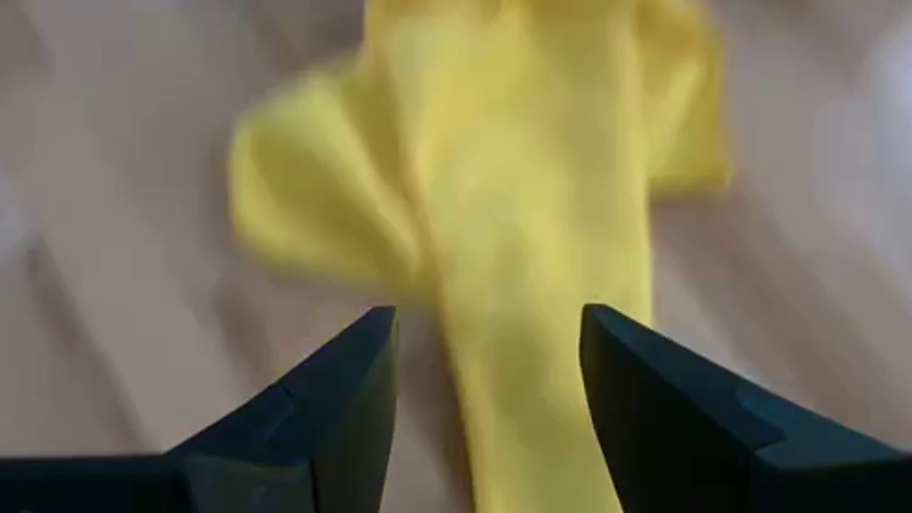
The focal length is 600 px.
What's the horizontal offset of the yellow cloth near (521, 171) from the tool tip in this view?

0.9 in to the right or so.

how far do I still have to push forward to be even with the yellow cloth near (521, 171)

5.8 in more.

